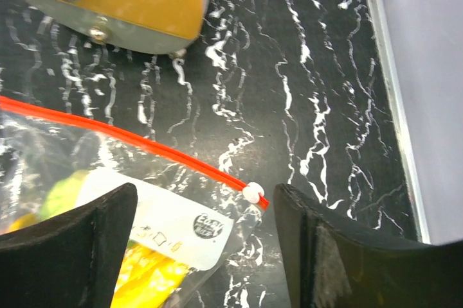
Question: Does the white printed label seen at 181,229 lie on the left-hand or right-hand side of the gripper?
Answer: Left.

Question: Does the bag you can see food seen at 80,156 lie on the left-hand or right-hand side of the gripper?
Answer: Left.

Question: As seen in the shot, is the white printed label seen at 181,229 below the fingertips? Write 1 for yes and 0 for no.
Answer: 1.

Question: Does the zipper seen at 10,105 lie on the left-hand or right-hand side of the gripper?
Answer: Left.

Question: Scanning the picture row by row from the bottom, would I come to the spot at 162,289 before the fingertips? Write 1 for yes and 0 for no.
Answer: 1.

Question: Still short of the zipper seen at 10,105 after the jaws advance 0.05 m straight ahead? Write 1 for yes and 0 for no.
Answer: 1

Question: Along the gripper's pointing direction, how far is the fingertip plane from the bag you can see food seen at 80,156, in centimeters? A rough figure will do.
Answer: 8 cm.

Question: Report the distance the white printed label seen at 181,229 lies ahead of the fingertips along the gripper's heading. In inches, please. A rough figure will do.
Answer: 1 in.

